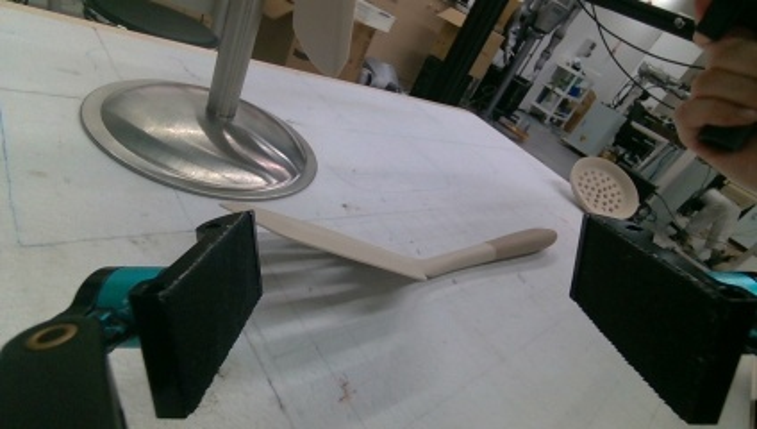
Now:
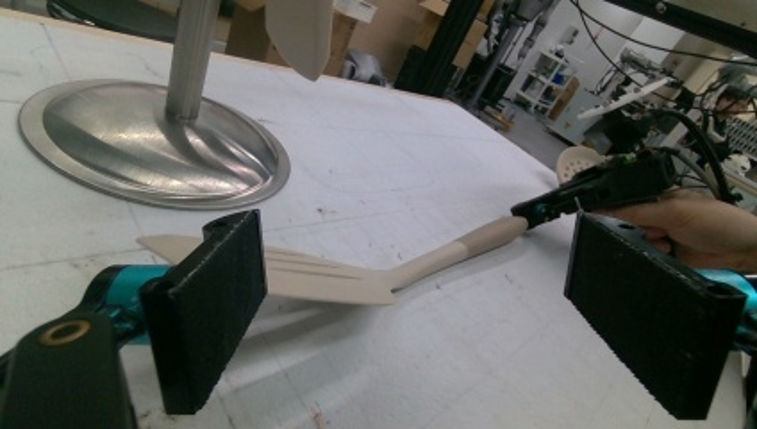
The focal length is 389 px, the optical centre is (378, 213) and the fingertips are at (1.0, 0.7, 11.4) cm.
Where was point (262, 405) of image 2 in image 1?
[296, 372]
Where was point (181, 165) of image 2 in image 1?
[219, 159]
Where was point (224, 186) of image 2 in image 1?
[258, 180]
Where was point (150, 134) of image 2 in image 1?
[194, 130]
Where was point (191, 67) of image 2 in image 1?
[233, 69]
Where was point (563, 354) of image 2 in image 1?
[572, 350]
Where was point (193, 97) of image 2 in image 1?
[232, 97]
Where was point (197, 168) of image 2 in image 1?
[233, 163]
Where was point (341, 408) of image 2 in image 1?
[367, 380]
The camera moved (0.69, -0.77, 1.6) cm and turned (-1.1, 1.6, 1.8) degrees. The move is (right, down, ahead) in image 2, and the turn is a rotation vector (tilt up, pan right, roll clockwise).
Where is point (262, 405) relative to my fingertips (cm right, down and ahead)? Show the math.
In image 1: (296, 372)
Lens distortion: small
Without the rotation = (296, 372) rotated by (1.1, -1.6, -1.8) degrees = (290, 367)
Shift in y = 367 − 405 = -38 px
Pixels from centre = 367 − 213 = 154 px
Depth = (focal length × move down − pixels from centre × move ahead) / shift = (389 × (-0.77) − 154 × 1.6) / (-38) = (-299.53 − 246.4) / (-38) = -545.93 / (-38) = 14.4 cm
Right of the camera = (x − centre x) × depth / focal length = (262 − 378) × 14.4 / 389 = -4.3 cm
Down from the camera = (y − centre y) × depth / focal length = (405 − 213) × 14.4 / 389 = 7.1 cm
From the fingertips = (right, down, depth) − fingertips = (-4.3, 7.1, 14.4) − (1.0, 0.7, 11.4) = (-5.3, 6.4, 3.0) cm
Would the fingertips close on that exact spot? no
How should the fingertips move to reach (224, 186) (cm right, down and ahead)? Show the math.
In image 1: (258, 180)
Lens distortion: small
Without the rotation = (258, 180) rotated by (1.1, -1.6, -1.8) degrees = (245, 176)
Shift in x = 245 − 224 = 21 px
Pixels from centre = 245 − 378 = -133 px
Depth = (focal length × move right − pixels from centre × move ahead) / shift = (389 × 0.69 − (-133) × 1.6) / 21 = (268.41 − (-212.8)) / 21 = 481.21 / 21 = 22.9 cm
Right of the camera = (x − centre x) × depth / focal length = (224 − 378) × 22.9 / 389 = -9.1 cm
Down from the camera = (y − centre y) × depth / focal length = (186 − 213) × 22.9 / 389 = -1.6 cm
From the fingertips = (right, down, depth) − fingertips = (-9.1, -1.6, 22.9) − (1.0, 0.7, 11.4) = (-10.1, -2.3, 11.5) cm
Would the fingertips close on that exact spot? no
